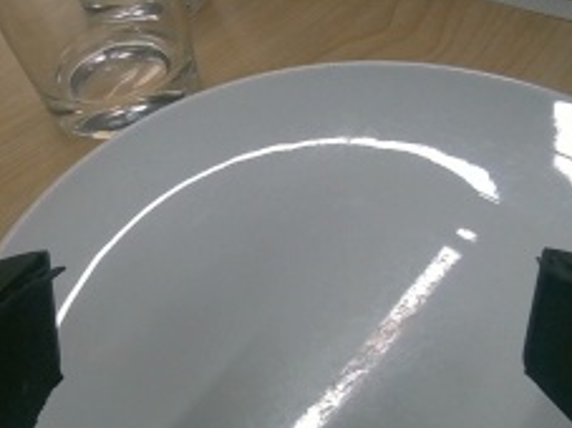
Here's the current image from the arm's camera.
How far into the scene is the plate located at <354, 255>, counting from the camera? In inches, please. 6.4 in from the camera.
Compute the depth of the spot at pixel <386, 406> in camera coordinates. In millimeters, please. Its depth is about 135 mm.
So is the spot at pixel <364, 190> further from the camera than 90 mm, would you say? Yep.
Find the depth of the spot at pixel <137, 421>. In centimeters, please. I'd say 13.5 cm.
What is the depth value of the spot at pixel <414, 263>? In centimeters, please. Close to 16.0 cm.
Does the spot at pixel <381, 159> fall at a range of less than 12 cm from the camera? Nope.
